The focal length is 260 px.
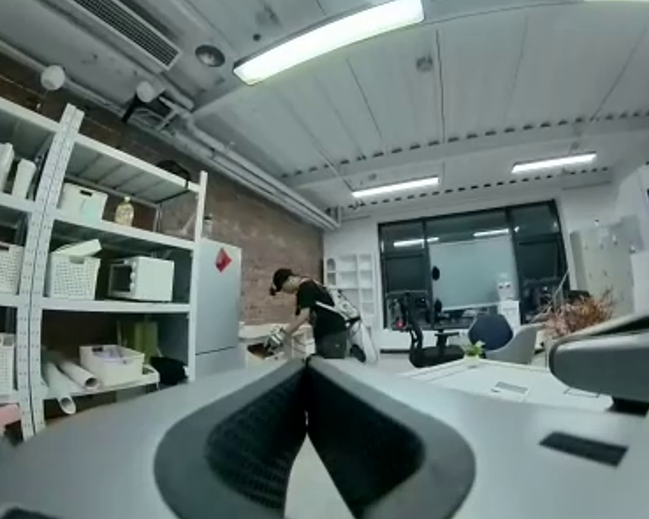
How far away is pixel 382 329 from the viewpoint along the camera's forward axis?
495.5 cm

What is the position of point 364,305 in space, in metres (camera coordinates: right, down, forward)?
(0.745, 0.844, 4.881)

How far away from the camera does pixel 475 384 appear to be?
2.505 feet

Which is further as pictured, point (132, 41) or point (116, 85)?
point (116, 85)

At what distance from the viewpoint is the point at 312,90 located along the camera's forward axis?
82.67 inches

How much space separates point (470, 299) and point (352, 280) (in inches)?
87.06

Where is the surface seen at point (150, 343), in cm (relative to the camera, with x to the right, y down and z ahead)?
(-115.9, 59.9, 155.8)

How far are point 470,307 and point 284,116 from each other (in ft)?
14.584

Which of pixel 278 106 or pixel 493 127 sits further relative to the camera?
pixel 493 127

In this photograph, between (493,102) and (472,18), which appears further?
(493,102)

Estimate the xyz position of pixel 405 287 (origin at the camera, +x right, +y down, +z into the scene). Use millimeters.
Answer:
(1538, 546, 5008)

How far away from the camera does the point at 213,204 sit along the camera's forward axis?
2733 millimetres

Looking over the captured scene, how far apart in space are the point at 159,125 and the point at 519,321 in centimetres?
548.6

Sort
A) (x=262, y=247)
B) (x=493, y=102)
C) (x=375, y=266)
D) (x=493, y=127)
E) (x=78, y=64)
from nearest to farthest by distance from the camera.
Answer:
(x=78, y=64)
(x=493, y=102)
(x=493, y=127)
(x=262, y=247)
(x=375, y=266)

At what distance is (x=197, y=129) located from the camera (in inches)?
78.45

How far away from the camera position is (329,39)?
1.221 metres

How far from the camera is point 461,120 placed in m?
2.533

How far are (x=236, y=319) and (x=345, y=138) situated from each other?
7.475 feet

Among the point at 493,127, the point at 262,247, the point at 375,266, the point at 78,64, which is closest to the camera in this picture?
the point at 78,64

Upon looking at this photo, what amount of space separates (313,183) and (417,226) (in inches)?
95.01

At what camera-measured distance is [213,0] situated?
1.144 meters

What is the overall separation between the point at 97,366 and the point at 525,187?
5.939 meters

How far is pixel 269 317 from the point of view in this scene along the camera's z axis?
356.8 centimetres
